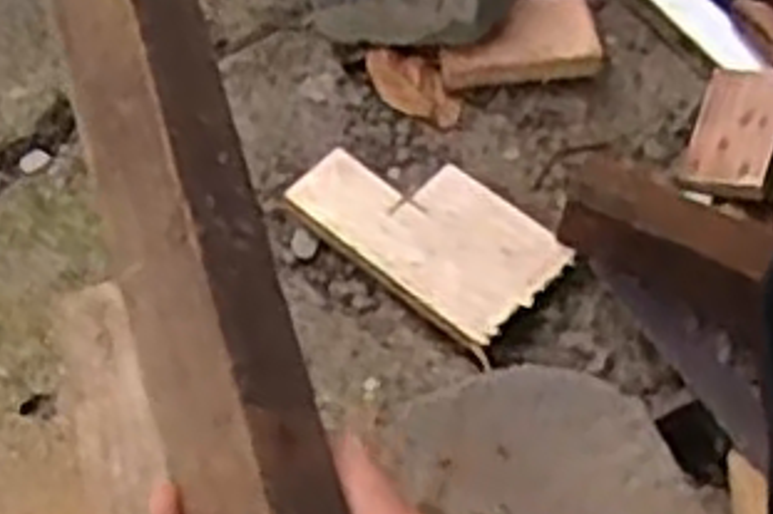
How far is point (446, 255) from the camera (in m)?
0.98
